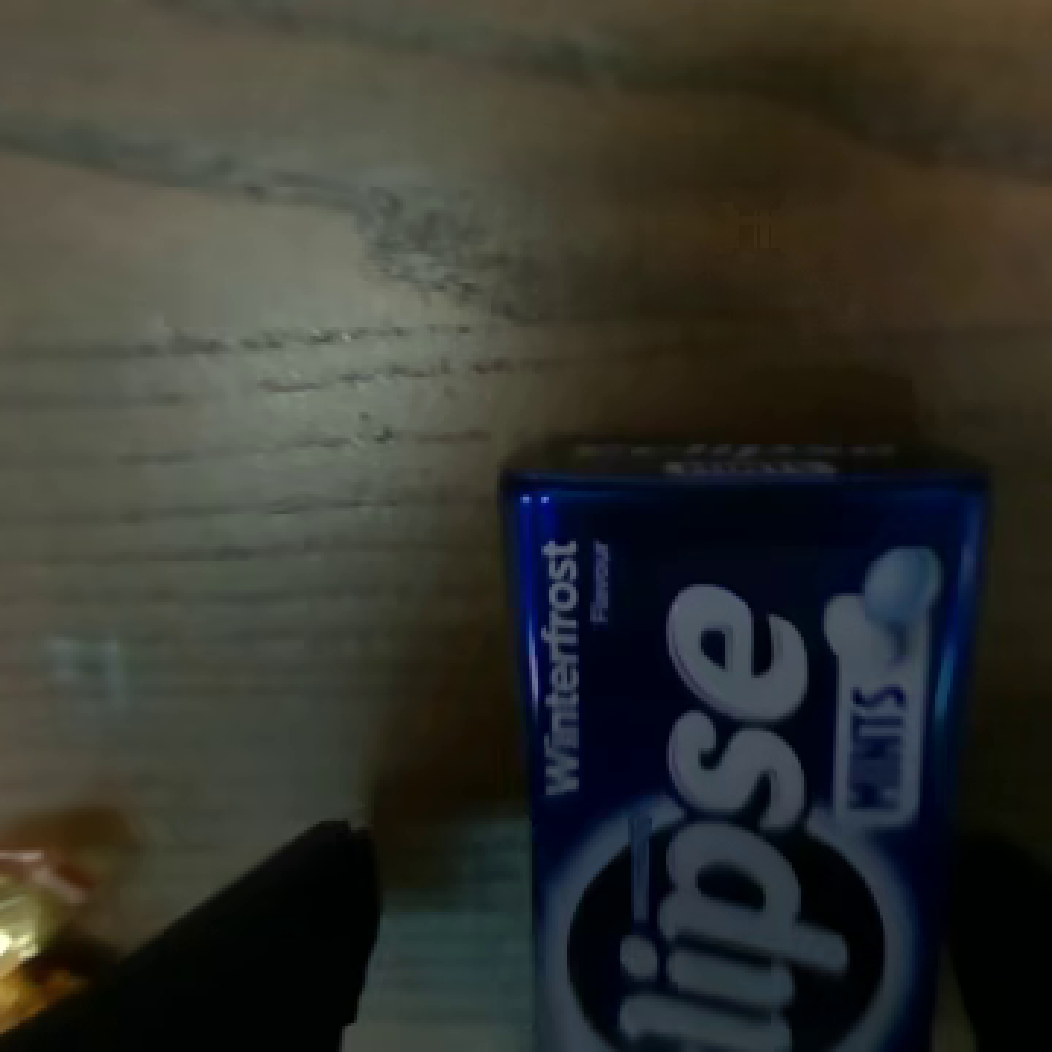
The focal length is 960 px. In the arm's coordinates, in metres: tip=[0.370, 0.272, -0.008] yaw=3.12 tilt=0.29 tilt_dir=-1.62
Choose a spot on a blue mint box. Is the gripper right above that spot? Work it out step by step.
Blue mint box: at (746, 732)
Spot straight below the gripper: (675, 828)
Error right in the picture ~ 0.006 m
Error up in the picture ~ 0.020 m
Picture right, in the arm's axes = (cos(yaw), sin(yaw)) = (cos(3.12), sin(3.12)) = (-1.000, 0.022)
Picture up, in the arm's axes = (-sin(yaw), cos(yaw)) = (-0.022, -1.000)
Move = error right * picture right + error up * picture up = 0.006 * (-1.000, 0.022) + 0.020 * (-0.022, -1.000) = (-0.006, -0.020) m
Target = tip + move = (0.370, 0.272) + (-0.006, -0.020) = (0.364, 0.252) m
Length of the move = sqrt((-0.006)**2 + (-0.020)**2) = 0.021 m
Lined up (within 0.02 m)? 0.021 >= 0.02, so no
